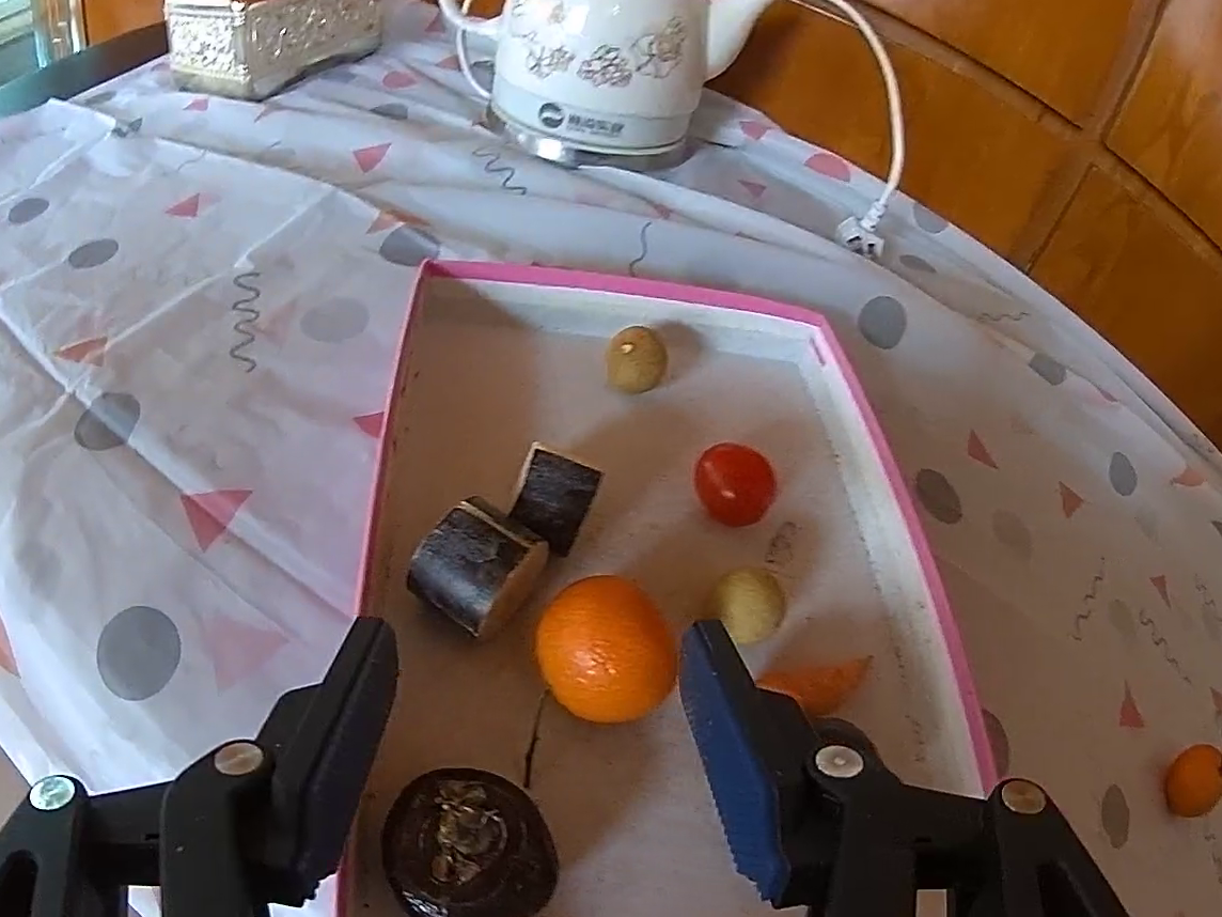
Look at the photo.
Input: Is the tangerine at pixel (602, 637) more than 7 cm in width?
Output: nope
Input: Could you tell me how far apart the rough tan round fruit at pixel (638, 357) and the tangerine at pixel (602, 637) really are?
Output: 13.1 cm
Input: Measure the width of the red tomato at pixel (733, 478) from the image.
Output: 3.1 cm
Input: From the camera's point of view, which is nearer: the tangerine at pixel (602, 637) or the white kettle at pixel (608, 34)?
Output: the tangerine
